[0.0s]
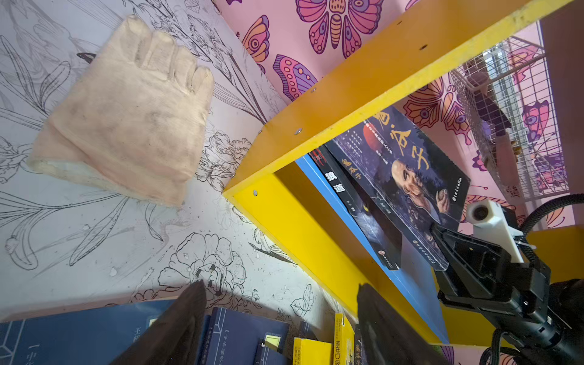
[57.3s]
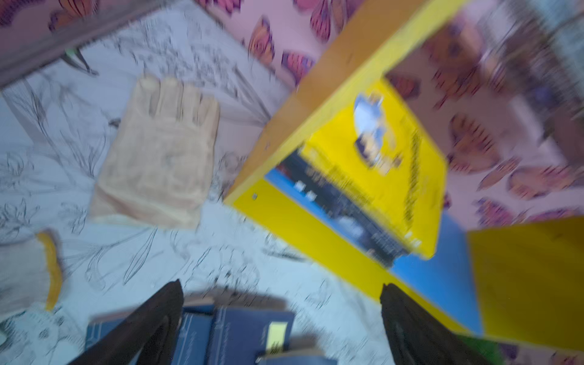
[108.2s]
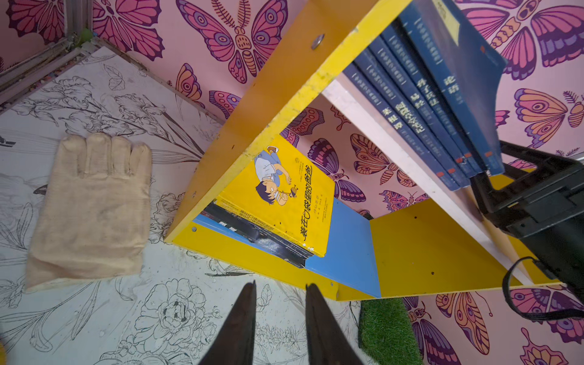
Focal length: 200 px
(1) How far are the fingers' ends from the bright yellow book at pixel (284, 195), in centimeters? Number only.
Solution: 23.6
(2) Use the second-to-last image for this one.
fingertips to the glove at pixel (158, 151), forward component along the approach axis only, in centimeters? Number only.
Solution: 23.6
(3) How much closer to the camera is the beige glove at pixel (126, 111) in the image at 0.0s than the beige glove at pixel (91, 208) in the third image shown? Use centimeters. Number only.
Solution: 10.3
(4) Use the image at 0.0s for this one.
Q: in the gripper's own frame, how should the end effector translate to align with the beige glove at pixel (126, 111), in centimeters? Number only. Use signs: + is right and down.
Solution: -17.3, -4.7
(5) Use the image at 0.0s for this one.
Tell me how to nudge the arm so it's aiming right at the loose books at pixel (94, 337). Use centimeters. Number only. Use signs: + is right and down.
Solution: -14.1, +8.5
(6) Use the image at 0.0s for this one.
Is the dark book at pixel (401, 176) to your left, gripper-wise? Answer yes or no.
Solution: no
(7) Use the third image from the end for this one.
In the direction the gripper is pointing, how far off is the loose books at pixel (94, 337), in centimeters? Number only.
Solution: 2.9
